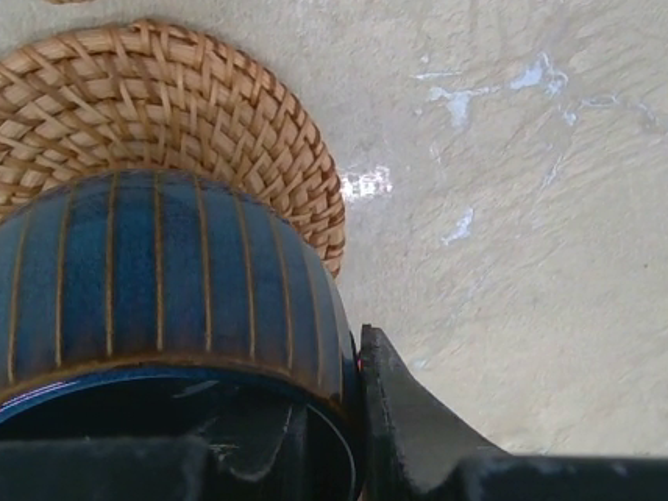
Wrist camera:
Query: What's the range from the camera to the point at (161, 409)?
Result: 0.119 m.
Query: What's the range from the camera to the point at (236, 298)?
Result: 0.094 m.
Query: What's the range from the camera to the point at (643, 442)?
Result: 0.260 m.
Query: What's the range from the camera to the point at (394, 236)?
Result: 0.185 m.
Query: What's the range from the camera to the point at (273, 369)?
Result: 0.091 m.
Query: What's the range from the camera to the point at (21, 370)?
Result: 0.085 m.
